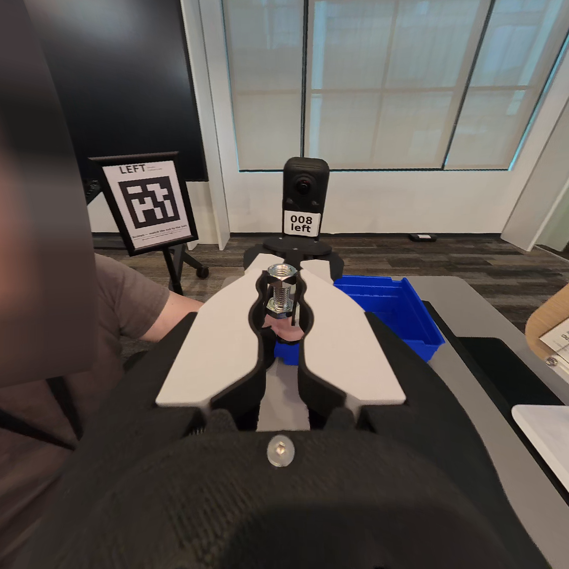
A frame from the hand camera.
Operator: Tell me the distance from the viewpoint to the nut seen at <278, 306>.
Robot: 15 centimetres.
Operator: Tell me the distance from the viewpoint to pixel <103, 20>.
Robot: 99 centimetres.
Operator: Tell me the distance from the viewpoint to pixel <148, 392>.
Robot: 7 centimetres.
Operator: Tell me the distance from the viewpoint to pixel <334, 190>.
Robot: 273 centimetres.
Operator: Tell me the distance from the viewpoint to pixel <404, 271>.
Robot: 225 centimetres.
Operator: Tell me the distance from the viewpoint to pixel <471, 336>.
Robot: 55 centimetres.
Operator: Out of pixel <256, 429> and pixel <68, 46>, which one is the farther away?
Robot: Pixel <68, 46>.
